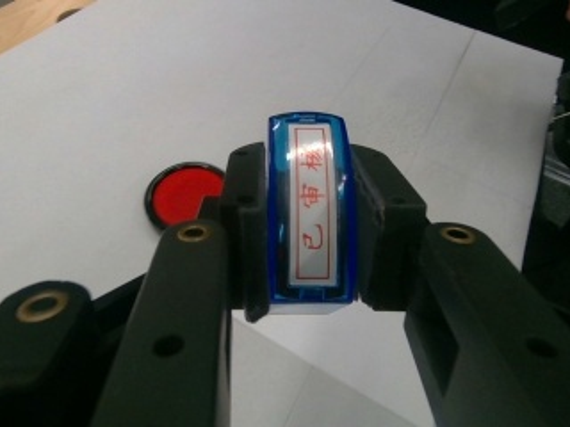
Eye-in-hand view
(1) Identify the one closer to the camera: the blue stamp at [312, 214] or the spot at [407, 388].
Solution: The blue stamp at [312, 214].
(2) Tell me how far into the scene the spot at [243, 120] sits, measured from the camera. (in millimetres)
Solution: 352 millimetres.
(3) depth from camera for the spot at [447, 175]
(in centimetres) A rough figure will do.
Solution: 34 centimetres.
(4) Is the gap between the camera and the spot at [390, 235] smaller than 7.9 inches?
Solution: Yes.
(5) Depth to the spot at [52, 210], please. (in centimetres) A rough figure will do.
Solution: 28 centimetres.
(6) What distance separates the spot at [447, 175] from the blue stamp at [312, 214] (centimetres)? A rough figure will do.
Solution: 28 centimetres.
